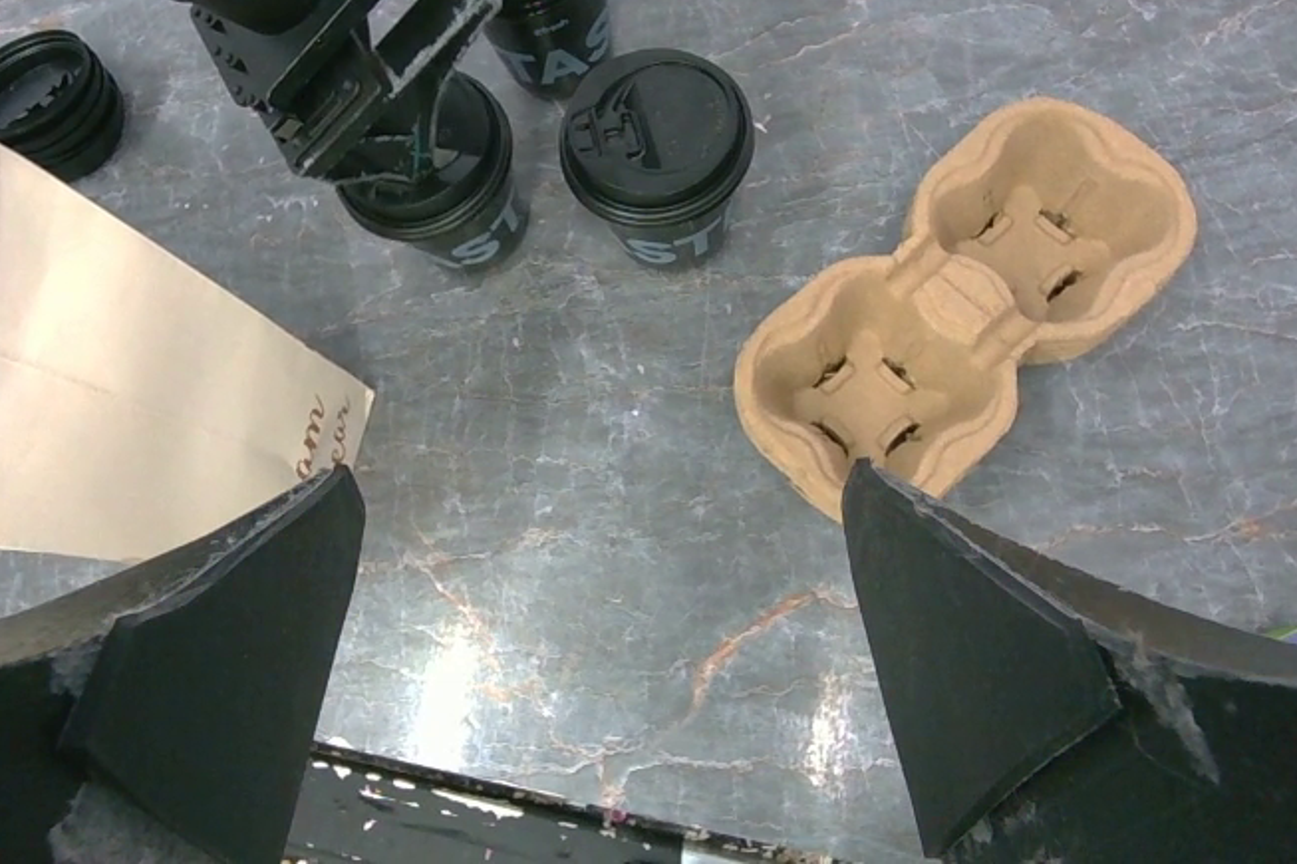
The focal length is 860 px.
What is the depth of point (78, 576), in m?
0.487
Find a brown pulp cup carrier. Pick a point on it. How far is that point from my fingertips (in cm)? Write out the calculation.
Where the fingertips would meet: pixel (600, 487), depth ≈ 15.0 cm
Brown pulp cup carrier: pixel (1055, 219), depth ≈ 41.5 cm
Forward = object depth − fingertip depth = 41.5 − 15.0 = 26.5 cm
Right of the fingertips ≈ 21.8 cm
Down from the fingertips ≈ -10.0 cm
Distance = √(forward² + right² + down²) = √(26.5² + 21.8² + (-10.0)²) = 35.7 cm
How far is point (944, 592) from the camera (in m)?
0.105
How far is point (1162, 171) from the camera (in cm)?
37.0
